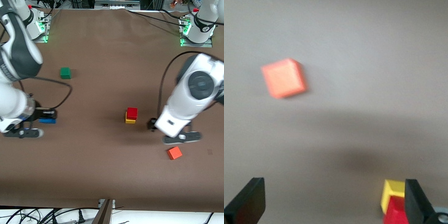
The end-effector-frame vertical offset from the gripper line to the red block at 394,221 comes out to 139 millimetres down.
The camera sees the red block at 394,221 at a depth of 343 millimetres.
To be in line with the red block at 394,221, the fingertips should slide 74 millimetres right.
